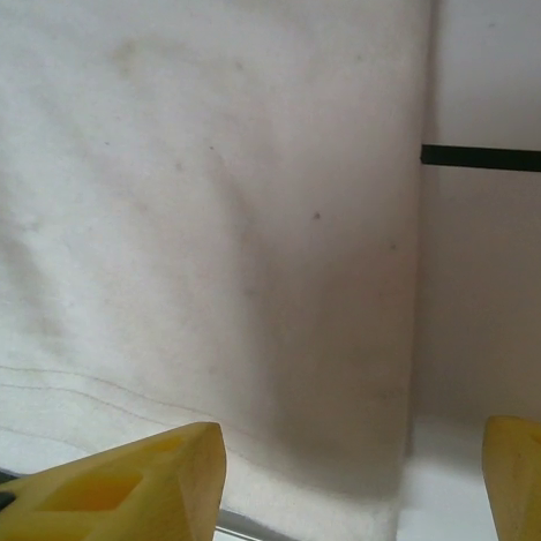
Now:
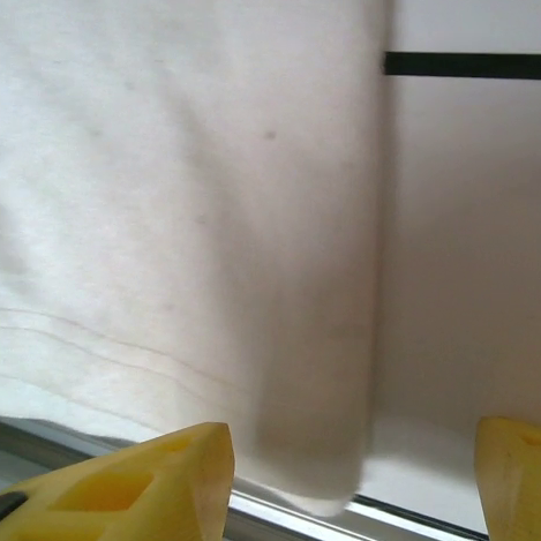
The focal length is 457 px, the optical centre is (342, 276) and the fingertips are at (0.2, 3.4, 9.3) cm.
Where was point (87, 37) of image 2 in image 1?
[140, 123]
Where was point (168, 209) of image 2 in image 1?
[215, 279]
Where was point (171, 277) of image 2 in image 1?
[215, 342]
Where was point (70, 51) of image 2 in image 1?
[123, 134]
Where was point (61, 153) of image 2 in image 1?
[107, 225]
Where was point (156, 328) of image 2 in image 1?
[196, 389]
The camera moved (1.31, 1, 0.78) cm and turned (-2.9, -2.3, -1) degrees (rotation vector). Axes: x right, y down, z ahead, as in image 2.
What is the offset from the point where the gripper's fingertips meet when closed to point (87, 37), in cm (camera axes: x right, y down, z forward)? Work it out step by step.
In image 1: (140, 123)
Lens distortion: small
With the camera's turn undone = (140, 123) rotated by (2.9, 2.3, 1) degrees = (161, 96)
Shift in x = 161 - 87 = 74 px
Pixels from centre = 161 - 342 = -181 px
Depth = (focal length · move right - pixels from centre · move ahead) / shift = (457 · 1.31 - (-181) · 0.78) / 74 = (598.67 - (-141.18)) / 74 = 739.85 / 74 = 10.0 cm
Right of the camera = (x - centre x) · depth / focal length = (87 - 342) · 10.0 / 457 = -5.6 cm
Down from the camera = (y - centre y) · depth / focal length = (37 - 276) · 10.0 / 457 = -5.2 cm
From the fingertips = (right, down, depth) - fingertips = (-5.6, -5.2, 10.0) - (0.2, 3.4, 9.3) = (-5.8, -8.6, 0.7) cm
Between the fingers? no
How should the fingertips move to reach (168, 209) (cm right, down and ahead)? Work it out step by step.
In image 1: (215, 279)
Lens distortion: small
With the camera's turn undone = (215, 279) rotated by (2.9, 2.3, 1) degrees = (235, 254)
Shift in x = 235 - 168 = 67 px
Pixels from centre = 235 - 342 = -107 px
Depth = (focal length · move right - pixels from centre · move ahead) / shift = (457 · 1.31 - (-107) · 0.78) / 67 = (598.67 - (-83.46)) / 67 = 682.13 / 67 = 10.2 cm
Right of the camera = (x - centre x) · depth / focal length = (168 - 342) · 10.2 / 457 = -3.9 cm
Down from the camera = (y - centre y) · depth / focal length = (209 - 276) · 10.2 / 457 = -1.5 cm
From the fingertips = (right, down, depth) - fingertips = (-3.9, -1.5, 10.2) - (0.2, 3.4, 9.3) = (-4.1, -4.9, 0.9) cm
Between the fingers? no
